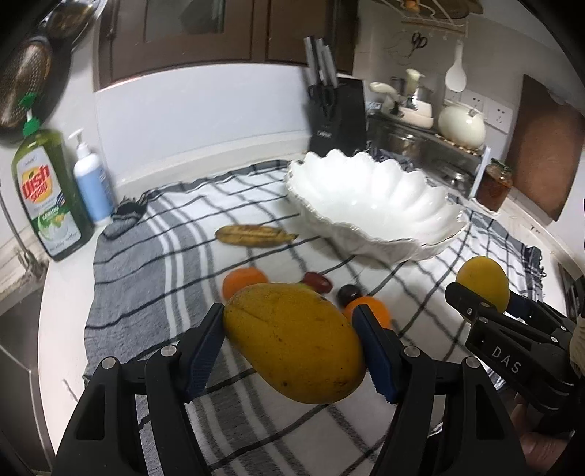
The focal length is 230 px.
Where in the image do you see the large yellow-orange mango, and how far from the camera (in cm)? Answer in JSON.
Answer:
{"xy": [294, 342], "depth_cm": 8.3}

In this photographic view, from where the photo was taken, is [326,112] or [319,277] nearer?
[319,277]

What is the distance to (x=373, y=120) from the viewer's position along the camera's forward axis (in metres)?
0.596

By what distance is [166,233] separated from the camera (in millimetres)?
305

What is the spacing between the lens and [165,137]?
36.8 cm

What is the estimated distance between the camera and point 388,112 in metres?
0.548

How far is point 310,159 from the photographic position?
377 mm

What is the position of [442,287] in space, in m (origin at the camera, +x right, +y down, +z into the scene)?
(0.205, 0.052, 0.248)

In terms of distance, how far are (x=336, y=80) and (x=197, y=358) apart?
542mm

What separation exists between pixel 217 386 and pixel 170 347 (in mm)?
119

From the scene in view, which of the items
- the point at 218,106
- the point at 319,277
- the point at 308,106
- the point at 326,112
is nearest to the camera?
the point at 319,277

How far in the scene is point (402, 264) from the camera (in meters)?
0.280

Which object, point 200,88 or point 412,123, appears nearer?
point 200,88

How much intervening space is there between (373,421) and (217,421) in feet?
0.421

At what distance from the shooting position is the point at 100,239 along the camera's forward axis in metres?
0.262

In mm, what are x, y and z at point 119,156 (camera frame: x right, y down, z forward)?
(-338, -183, 322)

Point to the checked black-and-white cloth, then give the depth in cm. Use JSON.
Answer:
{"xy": [154, 278], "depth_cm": 23.9}

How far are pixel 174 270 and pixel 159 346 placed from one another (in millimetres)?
104

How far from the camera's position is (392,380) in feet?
0.197
